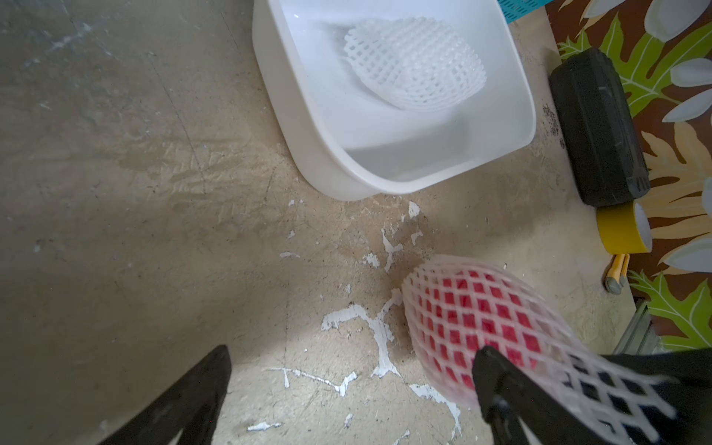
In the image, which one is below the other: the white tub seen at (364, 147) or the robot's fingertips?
The robot's fingertips.
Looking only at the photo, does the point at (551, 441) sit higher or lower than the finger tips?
Lower.
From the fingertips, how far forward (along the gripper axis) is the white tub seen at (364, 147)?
0.146 meters.
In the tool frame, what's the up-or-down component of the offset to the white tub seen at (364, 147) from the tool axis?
Up 0.045 meters.
